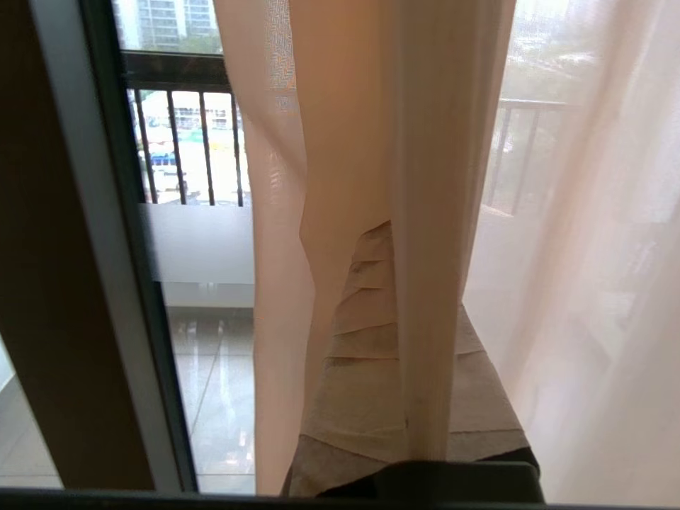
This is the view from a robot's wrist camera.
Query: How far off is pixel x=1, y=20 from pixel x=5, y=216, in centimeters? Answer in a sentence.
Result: They're about 13 cm apart.
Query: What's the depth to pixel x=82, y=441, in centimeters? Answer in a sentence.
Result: It's roughly 43 cm from the lens.
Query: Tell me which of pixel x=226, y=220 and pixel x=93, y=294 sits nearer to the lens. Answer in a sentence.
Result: The nearer one is pixel x=93, y=294.
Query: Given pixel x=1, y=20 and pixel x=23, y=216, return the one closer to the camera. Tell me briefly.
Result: Pixel x=1, y=20, I think.
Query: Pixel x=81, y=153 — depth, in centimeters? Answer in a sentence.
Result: I'd say 33 cm.
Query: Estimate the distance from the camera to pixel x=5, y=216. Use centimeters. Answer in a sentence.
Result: It's 33 cm away.
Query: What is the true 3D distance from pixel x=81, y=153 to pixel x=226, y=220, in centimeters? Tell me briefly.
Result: 15 cm
